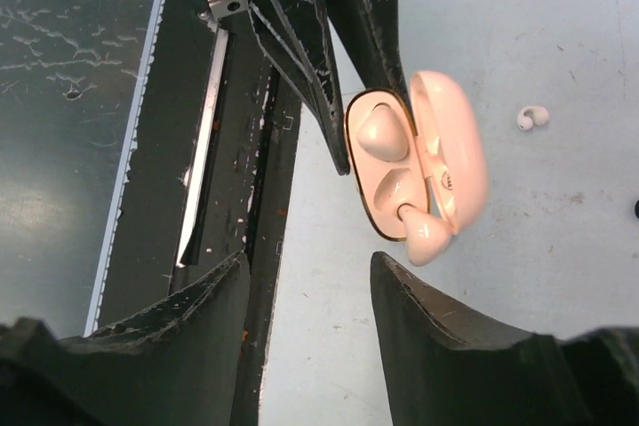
Measured at the fingertips, my distance to the pale-pink plastic charging case @ 441,169 is six centimetres.
The distance separating the small curved pink earbud @ 427,230 from the fingertips is five centimetres.
